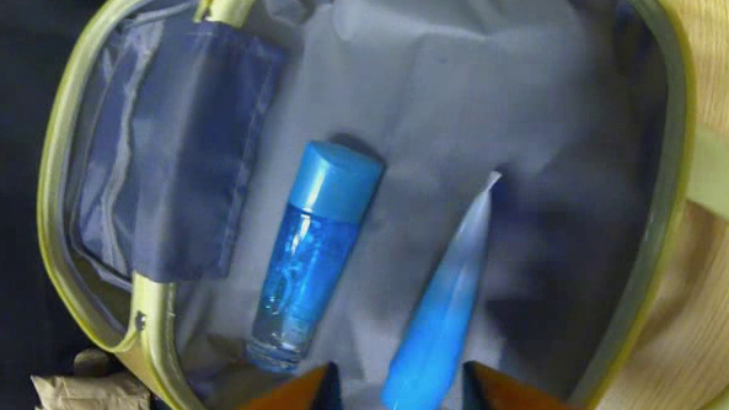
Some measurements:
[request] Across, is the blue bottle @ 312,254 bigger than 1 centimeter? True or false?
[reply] true
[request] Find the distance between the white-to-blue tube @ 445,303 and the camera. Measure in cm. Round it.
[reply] 15 centimeters
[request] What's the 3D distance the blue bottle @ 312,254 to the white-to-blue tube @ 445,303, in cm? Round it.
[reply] 7 centimeters
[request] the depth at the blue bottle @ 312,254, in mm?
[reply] 180 millimeters
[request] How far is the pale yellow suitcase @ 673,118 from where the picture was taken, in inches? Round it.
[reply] 4 inches
